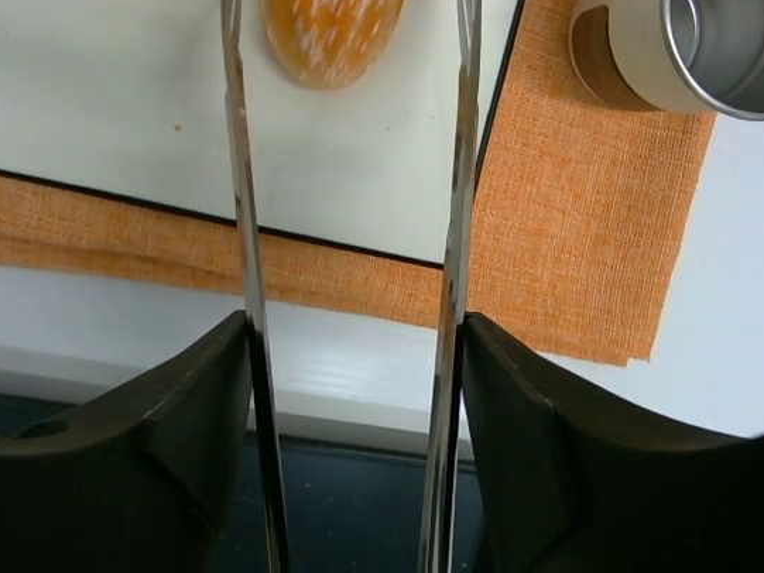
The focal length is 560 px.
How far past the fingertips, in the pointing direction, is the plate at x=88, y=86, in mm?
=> 114 mm
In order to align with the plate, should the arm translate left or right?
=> left
